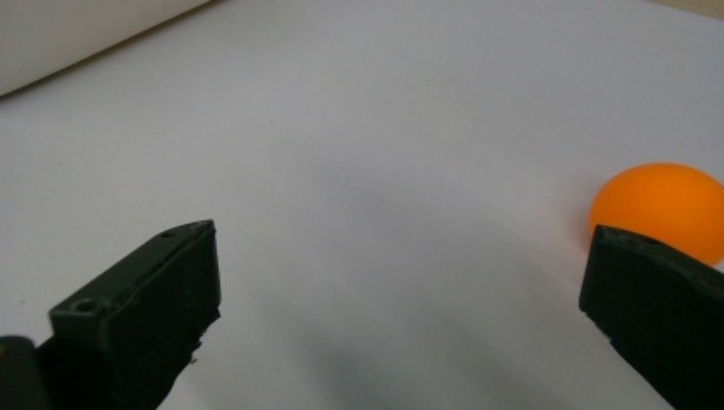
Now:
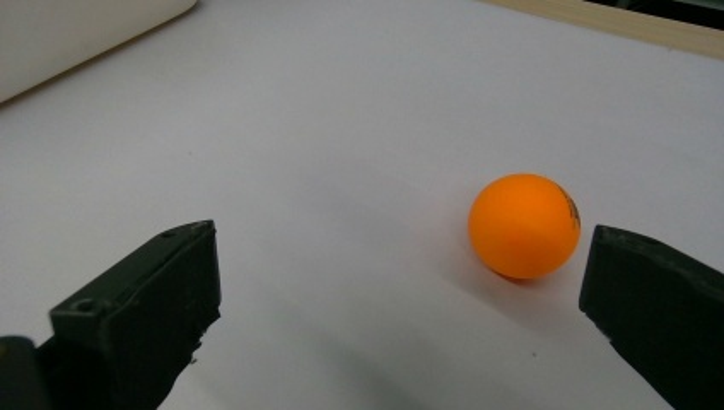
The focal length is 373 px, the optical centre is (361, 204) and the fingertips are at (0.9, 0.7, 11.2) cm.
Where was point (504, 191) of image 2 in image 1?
[634, 182]
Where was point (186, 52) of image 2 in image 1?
[258, 20]
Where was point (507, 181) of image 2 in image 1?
[640, 172]
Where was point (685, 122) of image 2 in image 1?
out of view
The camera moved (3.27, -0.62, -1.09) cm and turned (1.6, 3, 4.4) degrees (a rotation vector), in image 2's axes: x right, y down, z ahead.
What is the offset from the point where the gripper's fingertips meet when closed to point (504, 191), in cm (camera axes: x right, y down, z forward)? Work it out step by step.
In image 1: (634, 182)
Lens distortion: small
Without the rotation = (634, 182) rotated by (-1.6, -3, -4.4) degrees = (603, 174)
Parallax in x = 603 - 504 = 99 px
Pixels from centre = 603 - 361 = 242 px
Depth = (focal length * move right - pixels from centre * move ahead) / parallax = (373 * 3.27 - 242 * (-1.09)) / 99 = (1219.71 - (-263.78)) / 99 = 1483.49 / 99 = 15.0 cm
Right of the camera = (x - centre x) * depth / focal length = (504 - 361) * 15.0 / 373 = 5.8 cm
Down from the camera = (y - centre y) * depth / focal length = (191 - 204) * 15.0 / 373 = -0.5 cm
Offset = (right, down, depth) - fingertips = (5.8, -0.5, 15.0) - (0.9, 0.7, 11.2) = (4.9, -1.2, 3.8) cm
If I closed now, would that point be between the fingertips? no
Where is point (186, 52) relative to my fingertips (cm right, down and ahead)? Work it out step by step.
In image 1: (258, 20)
Lens distortion: small
Without the rotation = (258, 20) rotated by (-1.6, -3, -4.4) degrees = (225, 39)
Parallax in x = 225 - 186 = 39 px
Pixels from centre = 225 - 361 = -136 px
Depth = (focal length * move right - pixels from centre * move ahead) / parallax = (373 * 3.27 - (-136) * (-1.09)) / 39 = (1219.71 - 148.24) / 39 = 1071.47 / 39 = 27.5 cm
Right of the camera = (x - centre x) * depth / focal length = (186 - 361) * 27.5 / 373 = -12.9 cm
Down from the camera = (y - centre y) * depth / focal length = (52 - 204) * 27.5 / 373 = -11.2 cm
Offset = (right, down, depth) - fingertips = (-12.9, -11.2, 27.5) - (0.9, 0.7, 11.2) = (-13.8, -11.9, 16.3) cm
If I closed now, would that point be between the fingertips? no
